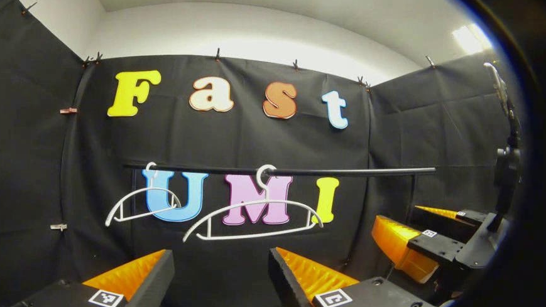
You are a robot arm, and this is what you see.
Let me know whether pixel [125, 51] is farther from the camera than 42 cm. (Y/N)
Y
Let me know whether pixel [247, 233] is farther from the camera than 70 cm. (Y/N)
Y
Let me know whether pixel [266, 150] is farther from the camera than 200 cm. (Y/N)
N
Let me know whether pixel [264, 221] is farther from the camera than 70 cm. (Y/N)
Y
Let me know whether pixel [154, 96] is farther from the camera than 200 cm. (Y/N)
N
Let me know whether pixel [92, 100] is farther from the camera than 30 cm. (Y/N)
Y
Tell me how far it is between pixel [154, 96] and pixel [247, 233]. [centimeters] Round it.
97 cm
